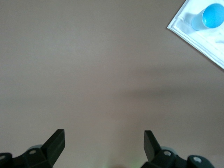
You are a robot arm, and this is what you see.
The scene depth at the blue cup near <212, 16> is 475 millimetres.
The depth of point <60, 102> is 588 millimetres.
Straight-line distance, the blue cup near <212, 16> to point <60, 102>: 669 millimetres.
The picture puts point <72, 20> at a depth of 521 millimetres.
The estimated distance from point <81, 149> to point <72, 20> is 567 millimetres.
